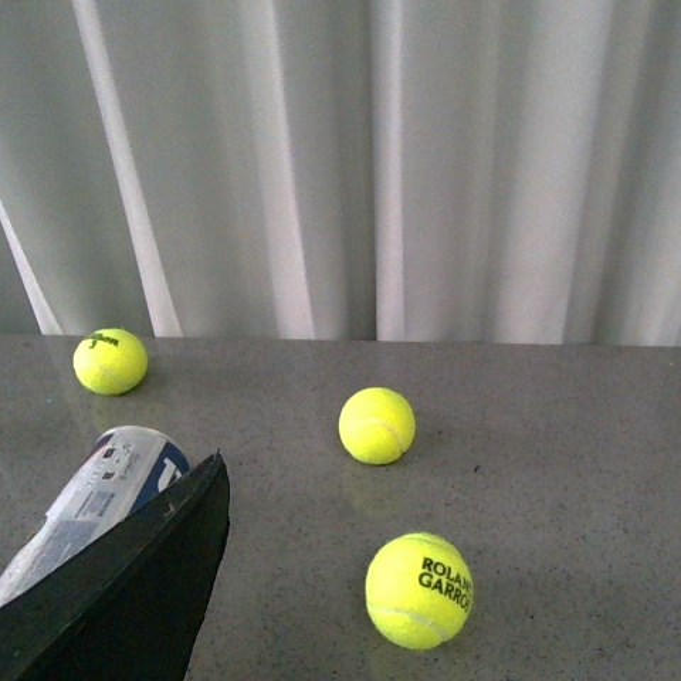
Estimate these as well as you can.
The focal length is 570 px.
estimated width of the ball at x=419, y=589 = 66 mm
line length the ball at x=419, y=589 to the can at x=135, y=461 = 224 mm
